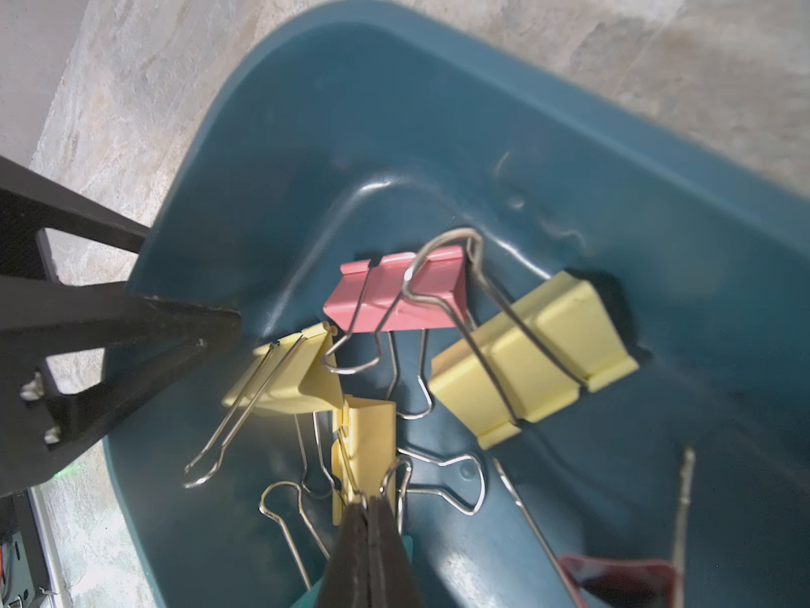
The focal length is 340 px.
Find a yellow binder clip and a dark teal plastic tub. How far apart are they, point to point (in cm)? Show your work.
Yellow binder clip: at (513, 372), depth ≈ 9.9 cm
Dark teal plastic tub: at (377, 134), depth ≈ 11.5 cm
Offset across the image ≈ 8.3 cm
Depth offset = 11.5 - 9.9 = 1.6 cm
Total distance = √(offset across the image² + depth offset²) = √(8.3² + 1.6²) = 8.5 cm
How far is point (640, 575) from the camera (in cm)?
9.8
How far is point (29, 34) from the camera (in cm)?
35.9
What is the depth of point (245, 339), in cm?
16.4
